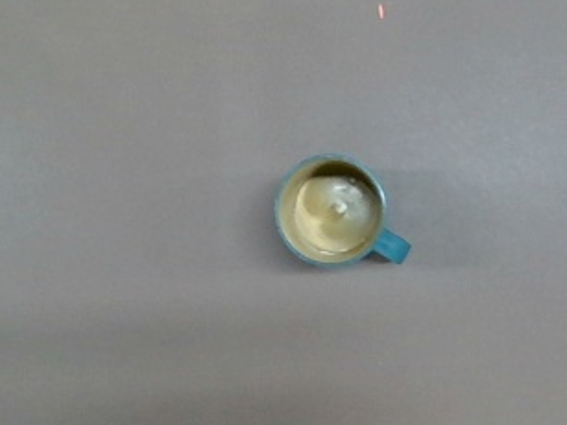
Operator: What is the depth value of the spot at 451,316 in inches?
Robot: 23.8 inches
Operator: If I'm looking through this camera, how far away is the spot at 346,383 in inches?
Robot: 24.3 inches
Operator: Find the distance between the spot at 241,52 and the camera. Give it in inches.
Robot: 24.9 inches
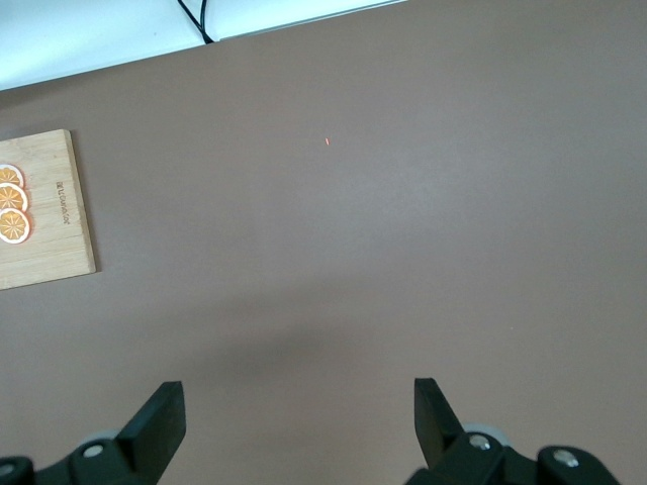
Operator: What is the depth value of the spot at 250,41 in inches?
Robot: 24.5 inches
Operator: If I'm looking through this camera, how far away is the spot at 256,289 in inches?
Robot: 25.0 inches
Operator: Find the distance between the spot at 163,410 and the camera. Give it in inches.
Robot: 5.1 inches
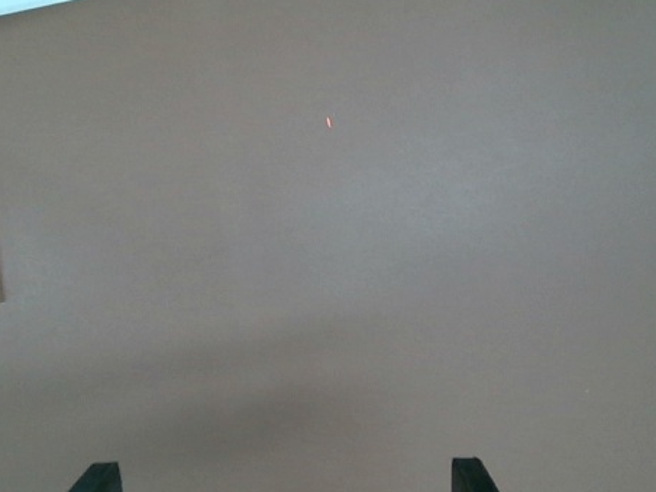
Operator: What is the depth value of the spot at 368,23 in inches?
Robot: 24.8 inches
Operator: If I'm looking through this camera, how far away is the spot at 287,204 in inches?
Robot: 24.9 inches
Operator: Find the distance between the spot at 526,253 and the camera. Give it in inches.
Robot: 24.4 inches
